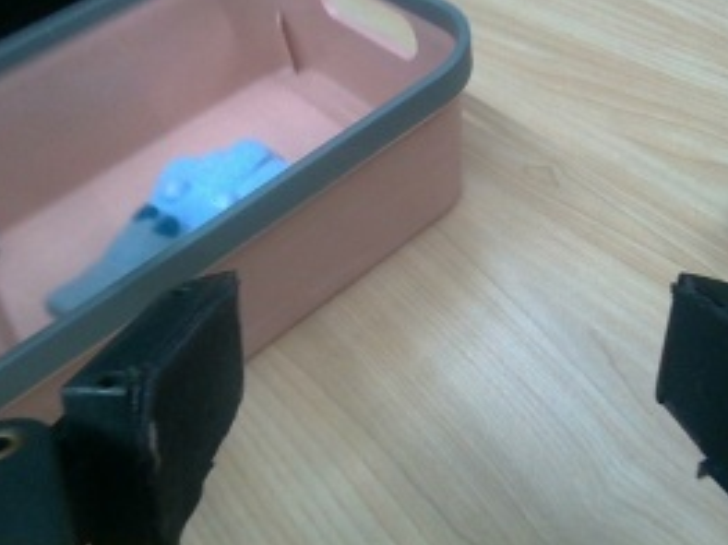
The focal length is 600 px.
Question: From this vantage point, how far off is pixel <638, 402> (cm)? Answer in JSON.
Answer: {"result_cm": 22.9}

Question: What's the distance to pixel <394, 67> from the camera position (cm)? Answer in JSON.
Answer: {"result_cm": 31.3}

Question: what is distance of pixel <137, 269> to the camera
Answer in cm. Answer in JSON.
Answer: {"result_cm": 20.0}

